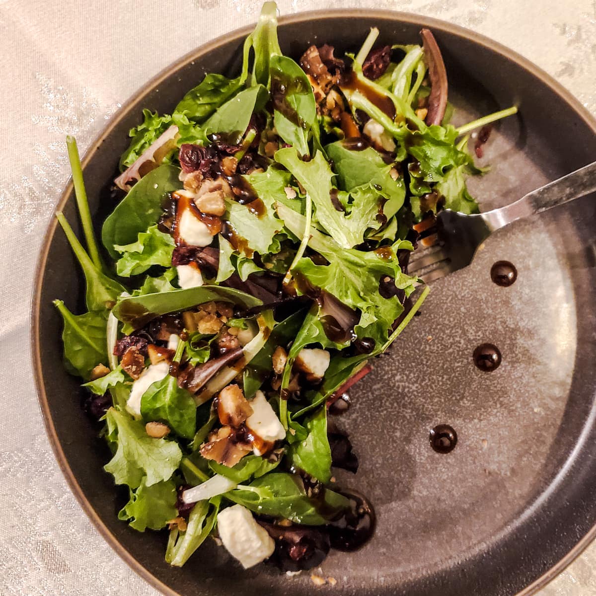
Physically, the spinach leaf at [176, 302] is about 5.6 centimeters in length.
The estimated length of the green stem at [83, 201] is 5.6 centimeters.
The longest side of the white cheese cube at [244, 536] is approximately 2.6 centimeters.
